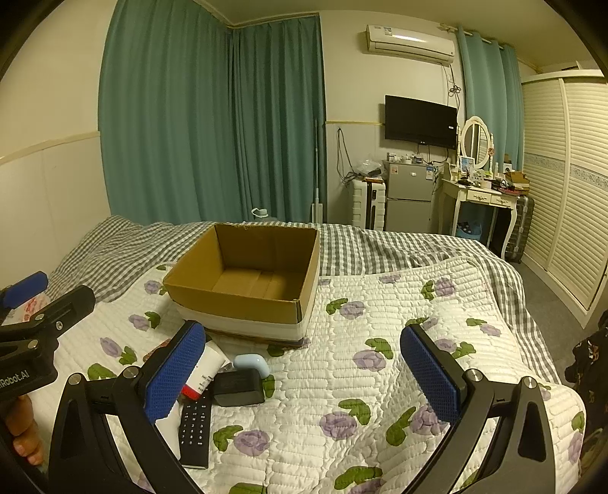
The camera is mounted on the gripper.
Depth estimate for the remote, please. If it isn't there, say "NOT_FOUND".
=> 20.9 cm
